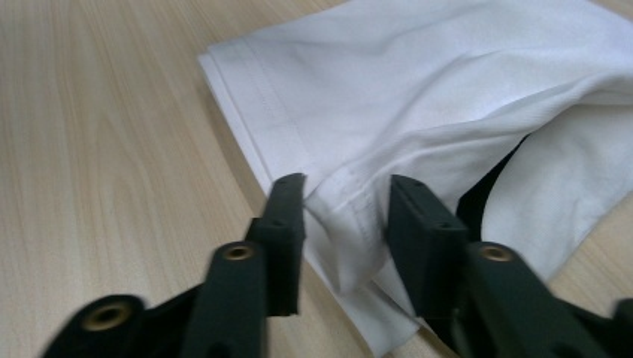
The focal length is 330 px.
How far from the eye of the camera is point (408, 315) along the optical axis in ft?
0.346

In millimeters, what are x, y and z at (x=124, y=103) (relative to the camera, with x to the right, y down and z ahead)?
(-116, -47, 197)

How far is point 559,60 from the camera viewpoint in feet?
0.419

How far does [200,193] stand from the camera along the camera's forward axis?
16.1 centimetres

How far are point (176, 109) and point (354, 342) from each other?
0.157m

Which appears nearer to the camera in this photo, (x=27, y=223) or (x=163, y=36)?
(x=27, y=223)

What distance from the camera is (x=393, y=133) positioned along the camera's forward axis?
11.6cm

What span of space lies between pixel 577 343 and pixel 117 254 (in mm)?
165

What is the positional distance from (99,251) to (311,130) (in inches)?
4.50

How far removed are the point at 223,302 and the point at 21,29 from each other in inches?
12.27

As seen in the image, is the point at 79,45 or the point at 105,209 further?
the point at 79,45

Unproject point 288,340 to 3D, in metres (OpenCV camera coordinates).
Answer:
(-0.010, 0.062, 0.125)

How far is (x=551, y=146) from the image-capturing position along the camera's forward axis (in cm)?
13.4

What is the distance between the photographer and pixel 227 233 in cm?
14.9

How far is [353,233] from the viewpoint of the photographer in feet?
0.304

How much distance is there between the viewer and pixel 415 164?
0.319 feet

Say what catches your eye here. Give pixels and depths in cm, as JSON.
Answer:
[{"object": "hem", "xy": [344, 208], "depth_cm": 9.2}]

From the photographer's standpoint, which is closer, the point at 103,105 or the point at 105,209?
the point at 105,209
